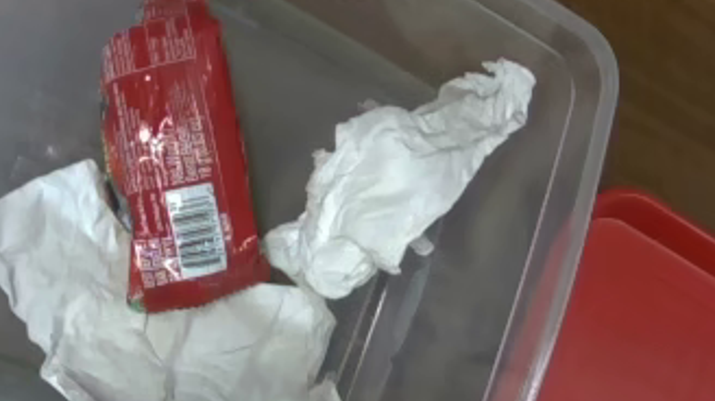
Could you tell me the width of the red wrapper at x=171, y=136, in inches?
About 1.9 inches

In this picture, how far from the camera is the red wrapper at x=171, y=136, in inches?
About 9.8 inches

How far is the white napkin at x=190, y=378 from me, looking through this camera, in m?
About 0.260 metres

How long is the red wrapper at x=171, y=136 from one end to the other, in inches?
About 4.5 inches

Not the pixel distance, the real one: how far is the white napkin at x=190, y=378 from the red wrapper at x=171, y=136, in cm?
About 8.8 centimetres

